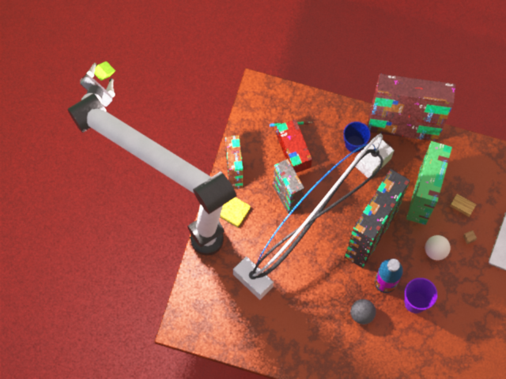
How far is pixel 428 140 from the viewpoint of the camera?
10.893 feet

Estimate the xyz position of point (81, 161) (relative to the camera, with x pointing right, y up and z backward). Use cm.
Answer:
(-59.9, 9.8, -414.2)

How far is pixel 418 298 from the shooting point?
10.422 ft

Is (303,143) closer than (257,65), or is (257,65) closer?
(303,143)

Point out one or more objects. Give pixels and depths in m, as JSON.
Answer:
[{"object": "cup", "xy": [420, 295], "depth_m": 3.179}, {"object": "ball", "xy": [363, 311], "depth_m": 3.102}]

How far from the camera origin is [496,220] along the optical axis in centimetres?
325.1

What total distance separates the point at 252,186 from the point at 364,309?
1.532 feet

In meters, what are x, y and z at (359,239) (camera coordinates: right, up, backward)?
(0.269, -0.127, -3.001)

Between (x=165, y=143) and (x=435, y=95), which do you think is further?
(x=165, y=143)

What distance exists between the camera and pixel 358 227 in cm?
294.8

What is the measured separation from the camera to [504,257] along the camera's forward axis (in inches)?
126.19

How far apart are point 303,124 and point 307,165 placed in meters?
0.137

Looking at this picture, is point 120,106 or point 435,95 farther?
point 120,106

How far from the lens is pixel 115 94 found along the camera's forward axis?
13.854 feet

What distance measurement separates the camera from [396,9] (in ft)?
14.219

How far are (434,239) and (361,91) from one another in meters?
1.168

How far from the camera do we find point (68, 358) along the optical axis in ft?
12.873

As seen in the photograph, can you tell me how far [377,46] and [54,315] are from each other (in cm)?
149.0
